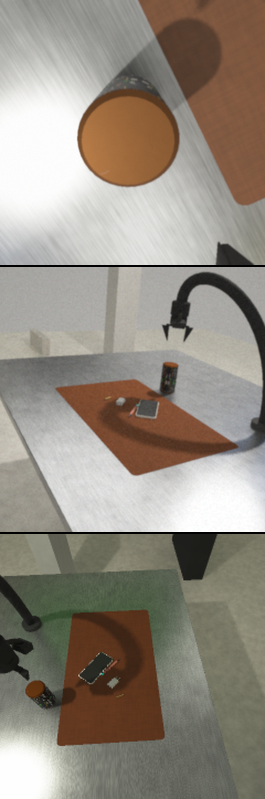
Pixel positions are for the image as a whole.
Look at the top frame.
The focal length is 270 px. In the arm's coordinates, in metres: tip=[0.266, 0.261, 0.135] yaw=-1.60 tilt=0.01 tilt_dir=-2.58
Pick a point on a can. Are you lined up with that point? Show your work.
Can: pixel (128, 133)
Where the gripper would land: (119, 147)
Gap right in the image ~ 0.006 m
Gap up in the image ~ 0.009 m
Image right, in the arm's axes = (cos(yaw), sin(yaw)) = (cos(-1.60), sin(-1.60)) = (-0.029, -1.000)
Image up, in the arm's axes = (-sin(yaw), cos(yaw)) = (1.000, -0.029)
Move = gap right * image right + gap up * image up = 0.006 * (-0.029, -1.000) + 0.009 * (1.000, -0.029) = (0.009, -0.006) m
Target = tip + move = (0.266, 0.261) + (0.009, -0.006) = (0.275, 0.255) m
Length of the move = sqrt(0.009**2 + (-0.006)**2) = 0.011 m
Lined up (within 0.02 m)? 0.011 < 0.02, so yes
